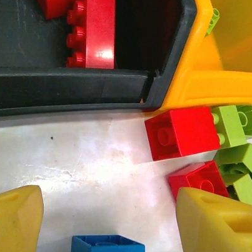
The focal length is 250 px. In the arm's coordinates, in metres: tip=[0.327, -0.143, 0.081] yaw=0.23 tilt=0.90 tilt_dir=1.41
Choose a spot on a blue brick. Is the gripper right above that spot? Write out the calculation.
Blue brick: pixel (107, 247)
Going straight down, the gripper lands at: (61, 198)
Error right in the picture ≈ 0.017 m
Error up in the picture ≈ -0.024 m
Picture right, in the arm's axes = (cos(yaw), sin(yaw)) = (cos(0.23), sin(0.23)) = (0.974, 0.228)
Picture up, in the arm's axes = (-sin(yaw), cos(yaw)) = (-0.228, 0.974)
Move = error right × picture right + error up × picture up = 0.017 × (0.974, 0.228) + (-0.024) × (-0.228, 0.974) = (0.022, -0.019) m
Target = tip + move = (0.327, -0.143) + (0.022, -0.019) = (0.349, -0.162) m
Length of the move = √(0.022² + (-0.019)²) = 0.029 m
Lined up (within 0.02 m)? 0.029 ≥ 0.02, so no
